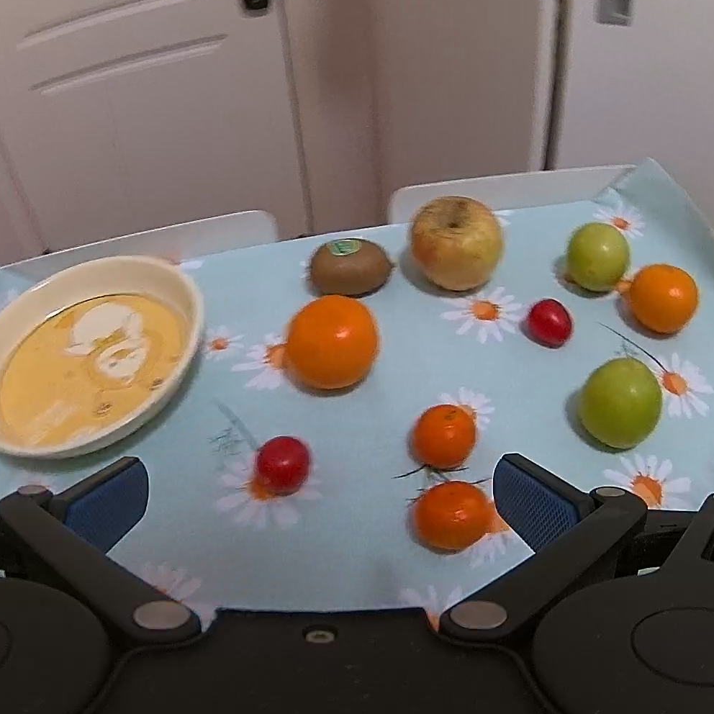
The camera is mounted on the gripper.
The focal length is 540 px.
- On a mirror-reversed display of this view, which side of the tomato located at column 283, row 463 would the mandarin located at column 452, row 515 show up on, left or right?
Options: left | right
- left
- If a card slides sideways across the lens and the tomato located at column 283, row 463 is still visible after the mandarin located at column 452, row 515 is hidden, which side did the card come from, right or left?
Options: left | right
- right
